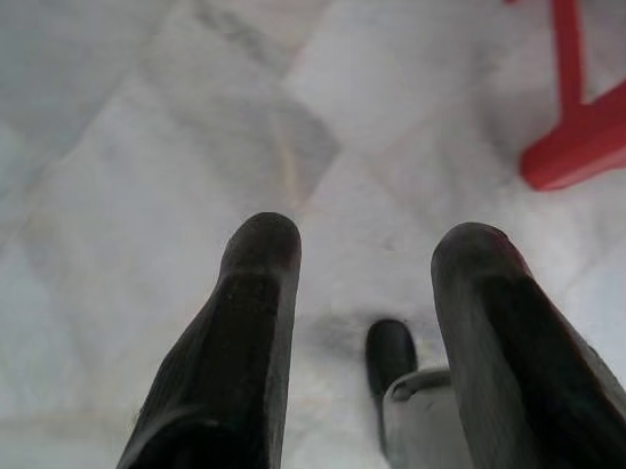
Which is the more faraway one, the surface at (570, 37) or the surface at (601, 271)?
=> The surface at (601, 271)
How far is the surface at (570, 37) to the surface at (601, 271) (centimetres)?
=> Approximately 31.9 centimetres
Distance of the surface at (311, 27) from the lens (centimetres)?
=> Approximately 68.0 centimetres
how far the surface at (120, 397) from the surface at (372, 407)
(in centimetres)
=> Approximately 34.1 centimetres
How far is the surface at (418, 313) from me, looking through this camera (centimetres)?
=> Approximately 63.1 centimetres
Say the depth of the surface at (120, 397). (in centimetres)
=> Approximately 64.1 centimetres
